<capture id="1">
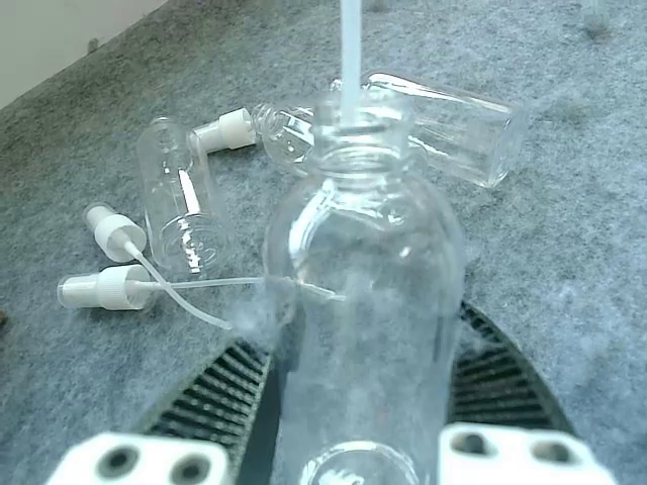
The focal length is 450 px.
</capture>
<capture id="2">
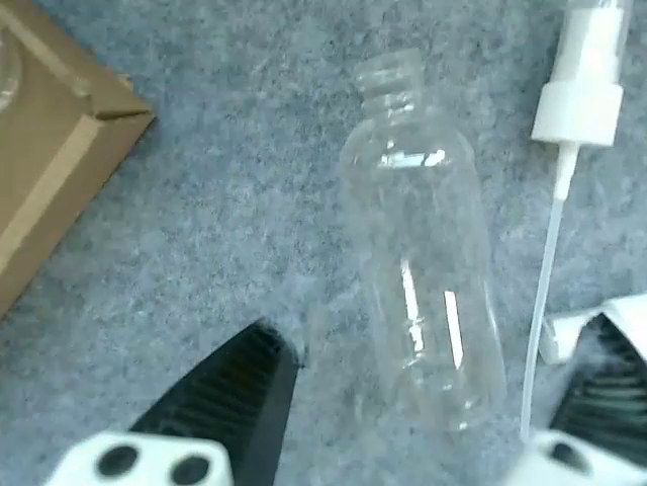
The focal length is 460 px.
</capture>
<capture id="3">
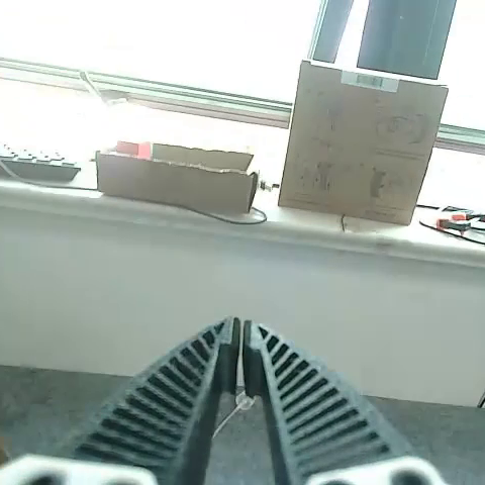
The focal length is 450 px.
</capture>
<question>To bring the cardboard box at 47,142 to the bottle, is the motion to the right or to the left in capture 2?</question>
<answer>Right.</answer>
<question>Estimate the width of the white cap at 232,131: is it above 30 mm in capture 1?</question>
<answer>No.</answer>
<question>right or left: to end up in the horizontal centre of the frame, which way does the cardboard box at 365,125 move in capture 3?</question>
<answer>Left.</answer>
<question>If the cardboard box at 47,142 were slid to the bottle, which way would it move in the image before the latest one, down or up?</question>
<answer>Down.</answer>
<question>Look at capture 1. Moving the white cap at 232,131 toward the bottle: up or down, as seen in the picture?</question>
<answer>Down.</answer>
